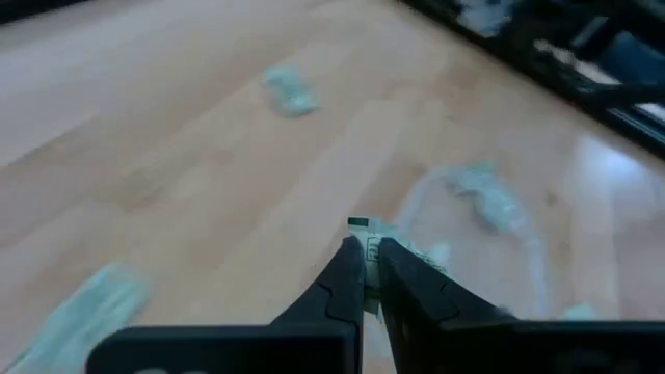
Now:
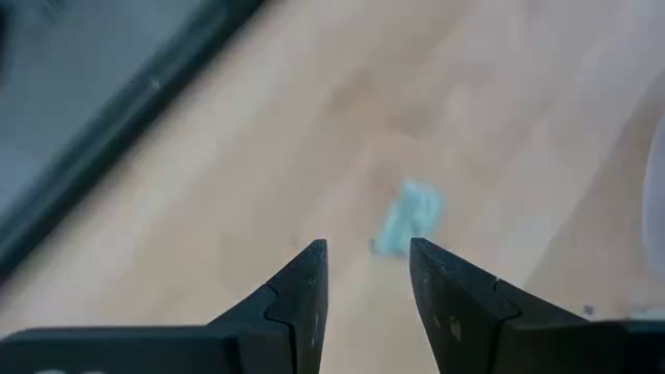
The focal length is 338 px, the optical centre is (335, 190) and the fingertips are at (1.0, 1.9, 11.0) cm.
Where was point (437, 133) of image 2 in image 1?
[164, 208]
